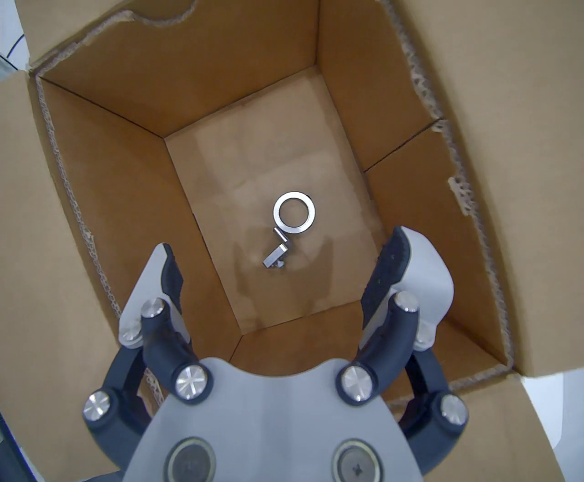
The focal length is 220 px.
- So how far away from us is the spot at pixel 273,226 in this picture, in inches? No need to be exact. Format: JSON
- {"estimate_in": 11}
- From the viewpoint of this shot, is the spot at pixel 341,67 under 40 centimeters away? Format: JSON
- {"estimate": true}
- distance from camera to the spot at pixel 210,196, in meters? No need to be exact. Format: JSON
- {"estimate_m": 0.29}
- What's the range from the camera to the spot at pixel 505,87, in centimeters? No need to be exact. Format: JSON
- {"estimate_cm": 9}
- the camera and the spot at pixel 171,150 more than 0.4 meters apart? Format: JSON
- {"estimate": false}
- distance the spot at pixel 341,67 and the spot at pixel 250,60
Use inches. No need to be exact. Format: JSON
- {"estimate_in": 4}
